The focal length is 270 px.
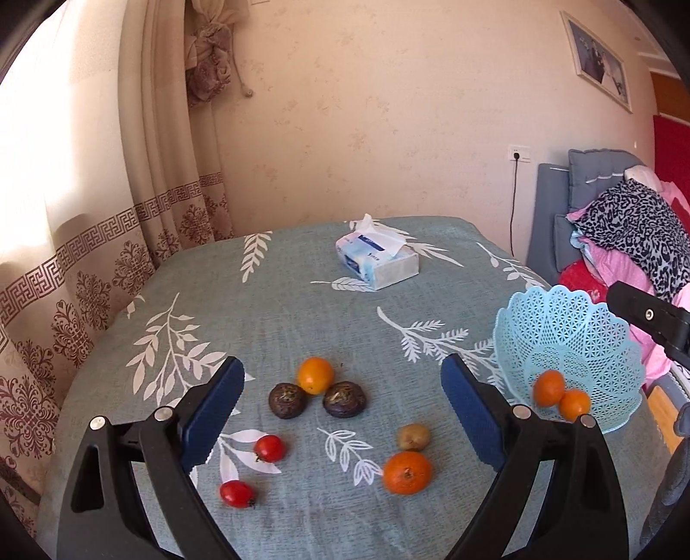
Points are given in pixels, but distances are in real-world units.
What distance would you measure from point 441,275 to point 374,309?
0.142 m

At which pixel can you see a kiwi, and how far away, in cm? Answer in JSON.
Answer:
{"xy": [413, 437], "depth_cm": 19.1}

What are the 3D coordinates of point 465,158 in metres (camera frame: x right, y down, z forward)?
(0.609, -0.626, 1.111)

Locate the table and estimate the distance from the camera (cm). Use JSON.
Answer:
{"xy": [280, 310], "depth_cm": 38.2}

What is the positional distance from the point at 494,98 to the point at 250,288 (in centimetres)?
144.7

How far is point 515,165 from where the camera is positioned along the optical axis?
113.4 cm

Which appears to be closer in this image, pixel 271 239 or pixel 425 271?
pixel 425 271

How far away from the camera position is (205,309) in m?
0.397

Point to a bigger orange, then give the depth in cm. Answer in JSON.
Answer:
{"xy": [406, 471], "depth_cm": 15.7}

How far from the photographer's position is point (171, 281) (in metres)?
0.476

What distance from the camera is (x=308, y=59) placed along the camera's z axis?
0.830 meters

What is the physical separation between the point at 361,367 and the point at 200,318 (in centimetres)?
26.2

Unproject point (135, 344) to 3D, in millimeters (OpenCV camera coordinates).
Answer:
(-322, 94, 315)

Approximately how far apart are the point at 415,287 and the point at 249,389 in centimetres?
28.1

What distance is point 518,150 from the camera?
109.4 cm

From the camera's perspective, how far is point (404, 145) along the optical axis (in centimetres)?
106.7

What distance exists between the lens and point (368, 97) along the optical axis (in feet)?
3.108

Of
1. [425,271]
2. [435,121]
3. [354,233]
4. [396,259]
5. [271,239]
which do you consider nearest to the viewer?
[396,259]

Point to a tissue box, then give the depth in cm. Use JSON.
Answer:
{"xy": [380, 258], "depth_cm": 40.0}

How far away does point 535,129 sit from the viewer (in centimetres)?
102.6

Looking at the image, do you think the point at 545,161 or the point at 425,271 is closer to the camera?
the point at 425,271
